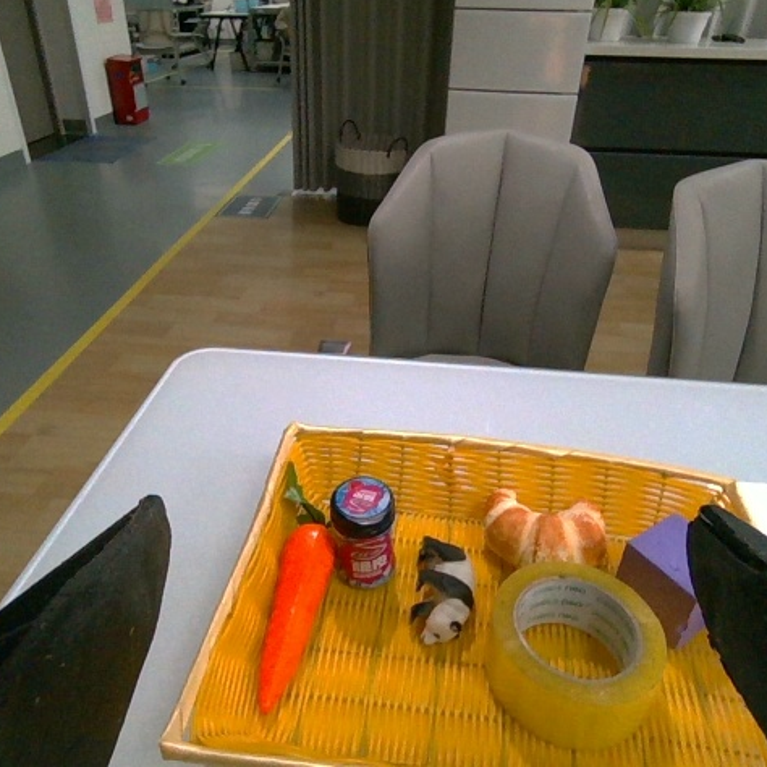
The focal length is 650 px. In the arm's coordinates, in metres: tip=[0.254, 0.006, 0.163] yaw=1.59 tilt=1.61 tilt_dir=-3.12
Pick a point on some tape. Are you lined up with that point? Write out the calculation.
Tape: pixel (570, 711)
Spot straight below the gripper: below the image
Gap right in the image: about 0.122 m
Gap up in the image: about 0.166 m
Image right, in the arm's axes = (cos(yaw), sin(yaw)) = (cos(1.59), sin(1.59)) = (-0.019, 1.000)
Image up, in the arm's axes = (-sin(yaw), cos(yaw)) = (-1.000, -0.019)
Move = gap right * image right + gap up * image up = 0.122 * (-0.019, 1.000) + 0.166 * (-1.000, -0.019) = (-0.168, 0.119) m
Goal = tip + move = (0.254, 0.006) + (-0.168, 0.119) = (0.086, 0.125) m
Distance to move = sqrt((-0.168)^2 + 0.119^2) = 0.206 m
Lined up (within 0.02 m)? 0.206 >= 0.02, so no
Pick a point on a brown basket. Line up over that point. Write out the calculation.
Brown basket: pixel (376, 698)
Spot straight below the gripper: below the image
Gap right in the image: about 0.011 m
Gap up in the image: about 0.200 m
Image right, in the arm's axes = (cos(yaw), sin(yaw)) = (cos(1.59), sin(1.59)) = (-0.019, 1.000)
Image up, in the arm's axes = (-sin(yaw), cos(yaw)) = (-1.000, -0.019)
Move = gap right * image right + gap up * image up = 0.011 * (-0.019, 1.000) + 0.200 * (-1.000, -0.019) = (-0.200, 0.007) m
Goal = tip + move = (0.254, 0.006) + (-0.200, 0.007) = (0.054, 0.013) m
Distance to move = sqrt((-0.200)^2 + 0.007^2) = 0.200 m
Lined up before moving (within 0.02 m)? 0.200 >= 0.02, so no
